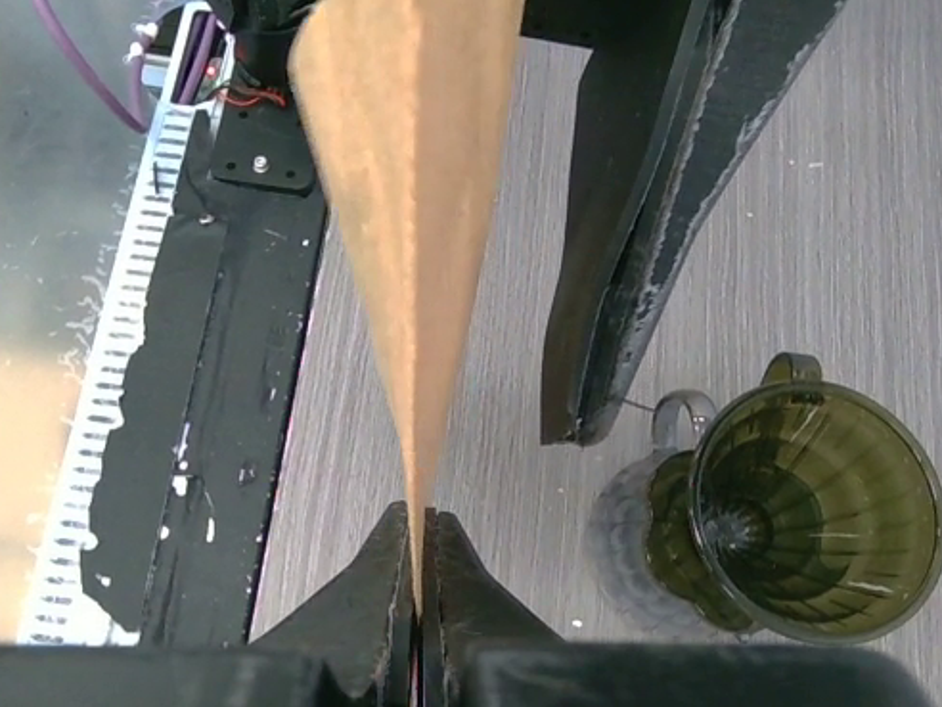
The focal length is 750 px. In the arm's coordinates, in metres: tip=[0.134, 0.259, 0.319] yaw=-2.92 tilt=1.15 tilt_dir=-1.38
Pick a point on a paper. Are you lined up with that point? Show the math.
Paper: at (427, 81)
Where the gripper would land if lowered vertically: (394, 605)
Error right in the image ≈ -0.003 m
Error up in the image ≈ 0.043 m
Image right, in the arm's axes = (cos(yaw), sin(yaw)) = (cos(-2.92), sin(-2.92)) = (-0.976, -0.220)
Image up, in the arm's axes = (-sin(yaw), cos(yaw)) = (0.220, -0.976)
Move = error right × image right + error up × image up = -0.003 × (-0.976, -0.220) + 0.043 × (0.220, -0.976) = (0.012, -0.041) m
Goal = tip + move = (0.134, 0.259) + (0.012, -0.041) = (0.146, 0.218) m
Distance to move = √(0.012² + (-0.041)²) = 0.043 m
Lined up (within 0.02 m)? 0.043 ≥ 0.02, so no
